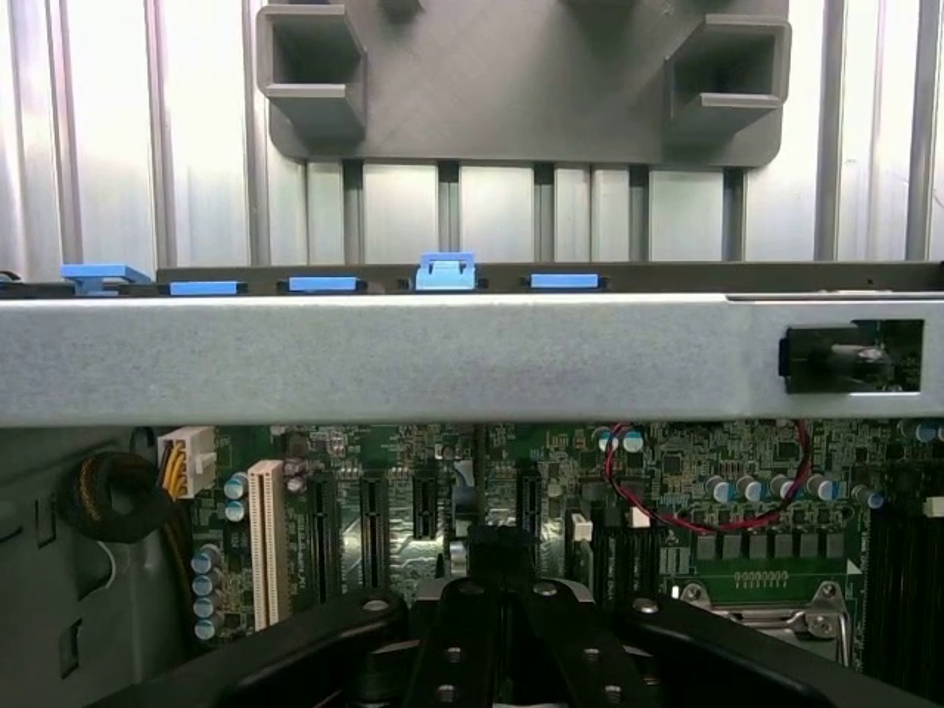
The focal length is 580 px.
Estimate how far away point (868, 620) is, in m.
0.236
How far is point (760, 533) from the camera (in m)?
0.232
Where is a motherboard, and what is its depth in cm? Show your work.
Position in the image: (365, 505)
Opposite edges: (193, 544), (868, 544)
Size in the image = 868 - 193 = 675 px
Real size ≈ 27.2 cm
Distance = focal length × real size / size in the image = 580 × 27.2 / 675 = 23.4 cm
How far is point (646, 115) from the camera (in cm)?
23.6
